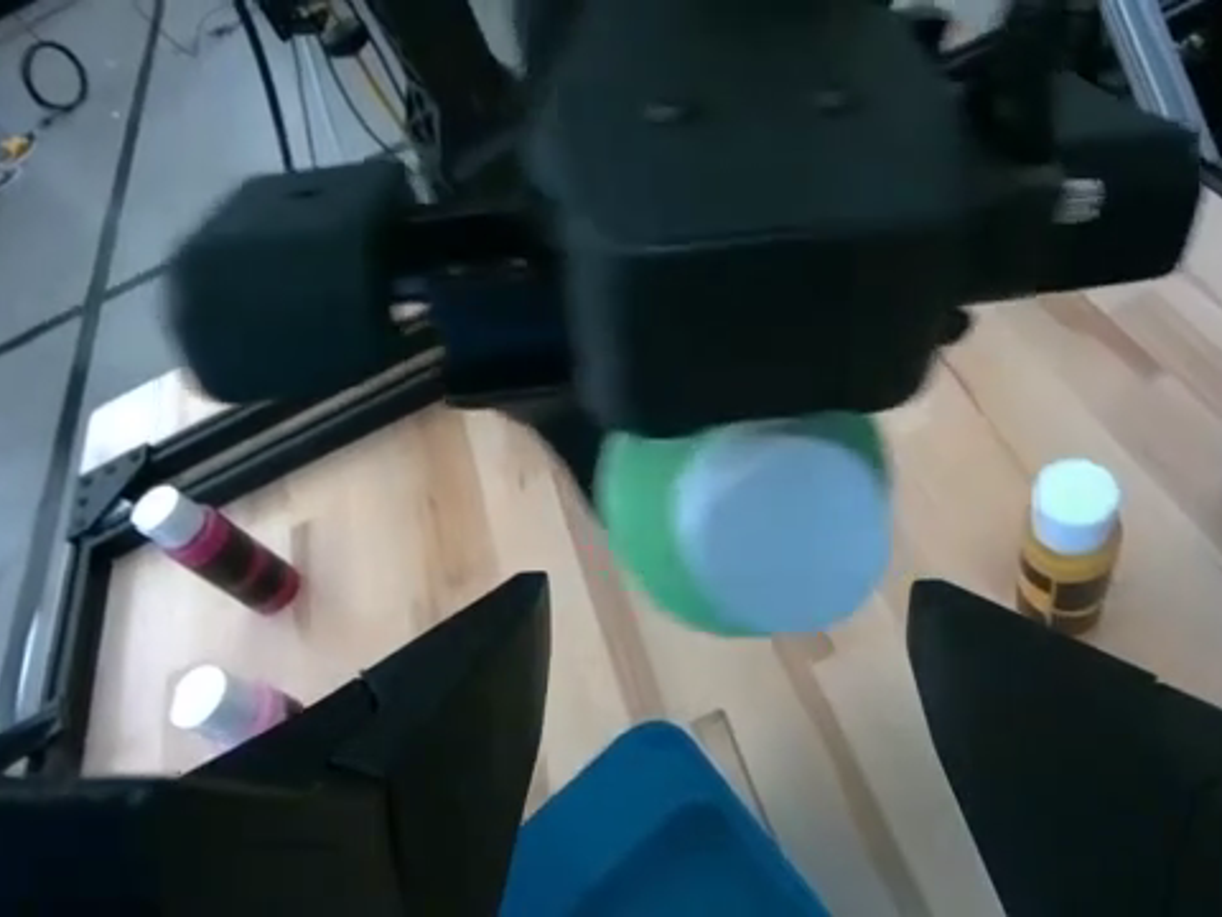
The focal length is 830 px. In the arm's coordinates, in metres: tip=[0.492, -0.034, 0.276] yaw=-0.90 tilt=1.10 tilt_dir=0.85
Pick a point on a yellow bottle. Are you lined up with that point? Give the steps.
Yellow bottle: at (1075, 533)
Going straight down, the gripper lands at: (741, 625)
Gap right in the picture ~ 0.080 m
Gap up in the picture ~ 0.107 m
Picture right, in the arm's axes = (cos(yaw), sin(yaw)) = (cos(-0.90), sin(-0.90)) = (0.622, -0.783)
Picture up, in the arm's axes = (-sin(yaw), cos(yaw)) = (0.783, 0.622)
Move = gap right * picture right + gap up * picture up = 0.080 * (0.622, -0.783) + 0.107 * (0.783, 0.622) = (0.134, 0.004) m
Goal = tip + move = (0.492, -0.034) + (0.134, 0.004) = (0.626, -0.030) m
Length of the move = sqrt(0.134**2 + 0.004**2) = 0.134 m
Lined up (within 0.02 m)? 0.134 >= 0.02, so no
